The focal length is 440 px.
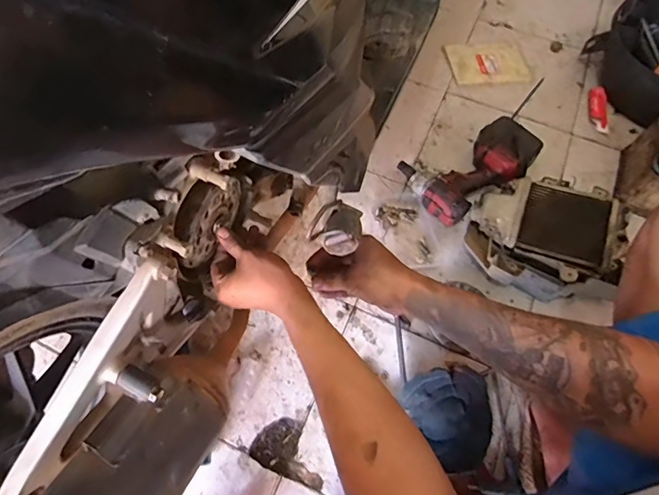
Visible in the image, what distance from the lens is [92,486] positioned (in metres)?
0.403

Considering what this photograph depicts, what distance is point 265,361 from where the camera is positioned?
0.768 meters

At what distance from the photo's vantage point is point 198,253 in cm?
52.3

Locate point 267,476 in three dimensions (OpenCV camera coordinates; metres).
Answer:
(-0.098, 0.360, 0.693)

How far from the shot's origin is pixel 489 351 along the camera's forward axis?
0.454m

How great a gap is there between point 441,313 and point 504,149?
585 millimetres

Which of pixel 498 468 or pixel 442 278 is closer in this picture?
pixel 498 468

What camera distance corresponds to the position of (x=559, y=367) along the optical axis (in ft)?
1.357

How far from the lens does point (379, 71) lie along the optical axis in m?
0.632

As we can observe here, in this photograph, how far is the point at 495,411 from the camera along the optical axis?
2.536 feet

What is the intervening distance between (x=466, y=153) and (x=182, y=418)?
83.6 cm

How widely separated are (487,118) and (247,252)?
2.647 feet

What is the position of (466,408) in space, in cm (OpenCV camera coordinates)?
(22.1, 26.1, 73.7)

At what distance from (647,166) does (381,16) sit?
1.999 ft

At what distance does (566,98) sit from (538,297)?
0.555 meters

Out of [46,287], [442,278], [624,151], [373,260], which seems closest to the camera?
[46,287]

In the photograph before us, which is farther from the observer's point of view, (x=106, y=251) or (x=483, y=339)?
(x=483, y=339)

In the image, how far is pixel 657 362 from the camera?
382mm

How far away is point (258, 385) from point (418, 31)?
0.665m

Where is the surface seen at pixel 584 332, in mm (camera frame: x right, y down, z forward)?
(230, 77, 419)

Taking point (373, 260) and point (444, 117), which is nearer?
point (373, 260)

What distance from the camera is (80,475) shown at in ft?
1.336

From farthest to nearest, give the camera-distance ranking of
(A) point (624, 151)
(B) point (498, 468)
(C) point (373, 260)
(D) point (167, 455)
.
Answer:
(A) point (624, 151), (B) point (498, 468), (C) point (373, 260), (D) point (167, 455)
